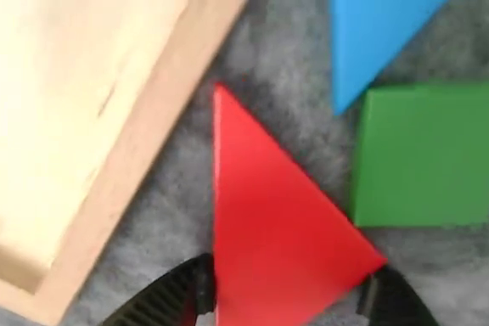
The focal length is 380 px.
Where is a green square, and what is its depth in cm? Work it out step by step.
Position in the image: (429, 153)
Opposite edges: (429, 83), (429, 226)
Apparent span = 226 - 83 = 143 px
Physical span ≈ 3.6 cm
Depth = focal length * physical span / apparent span = 380 * 3.6 / 143 = 9.6 cm
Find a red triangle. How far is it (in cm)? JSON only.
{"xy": [281, 238], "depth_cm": 10.4}
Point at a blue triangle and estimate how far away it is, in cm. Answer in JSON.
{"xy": [374, 43], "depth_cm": 8.1}
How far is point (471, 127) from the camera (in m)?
0.089
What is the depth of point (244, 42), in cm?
8.9
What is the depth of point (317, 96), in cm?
9.5
